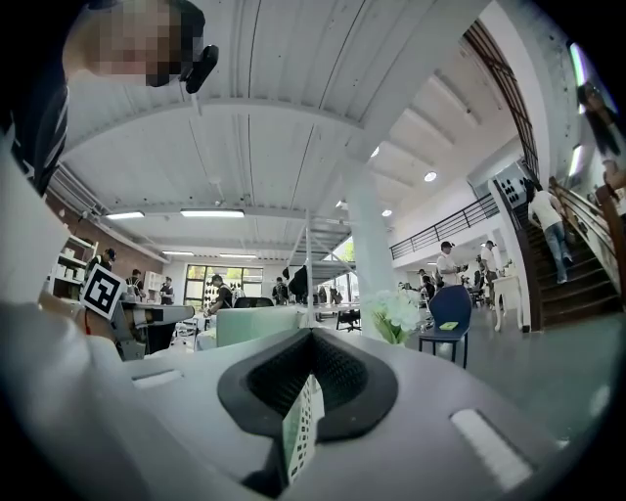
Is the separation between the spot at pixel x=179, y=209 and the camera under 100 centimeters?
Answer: No.
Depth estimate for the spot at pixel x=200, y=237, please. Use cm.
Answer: 392.7 centimeters.
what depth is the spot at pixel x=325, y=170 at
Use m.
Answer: 2.055 meters.
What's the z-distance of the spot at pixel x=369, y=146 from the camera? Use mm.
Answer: 1391 millimeters.
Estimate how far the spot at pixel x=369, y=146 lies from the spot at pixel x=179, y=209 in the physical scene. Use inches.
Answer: 138.6 inches.
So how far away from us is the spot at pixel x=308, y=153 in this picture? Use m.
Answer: 1.750 meters.
